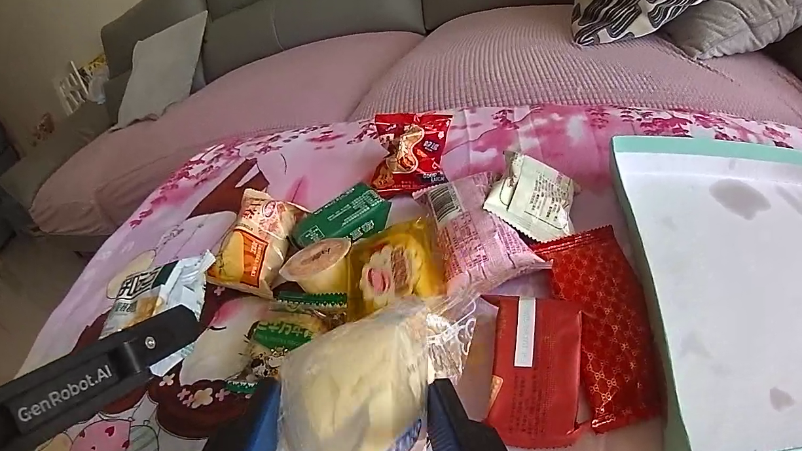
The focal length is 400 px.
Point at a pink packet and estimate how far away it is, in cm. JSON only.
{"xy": [474, 239], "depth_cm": 21.9}
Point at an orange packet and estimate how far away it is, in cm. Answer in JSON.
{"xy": [255, 245], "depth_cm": 29.6}
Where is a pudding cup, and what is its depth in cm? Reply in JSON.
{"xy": [317, 265], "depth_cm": 24.7}
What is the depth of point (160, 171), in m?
0.755
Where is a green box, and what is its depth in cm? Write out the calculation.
Location: (343, 216)
Opposite edges: (292, 237), (387, 200)
Size in pixels = √((387 − 292)² + (237 − 200)²) = 102 px
Physical size ≈ 7.5 cm
Distance = focal length × physical size / size in pixels = 400 × 7.5 / 102 = 29.4 cm
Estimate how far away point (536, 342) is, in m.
0.165
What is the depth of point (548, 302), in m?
0.172
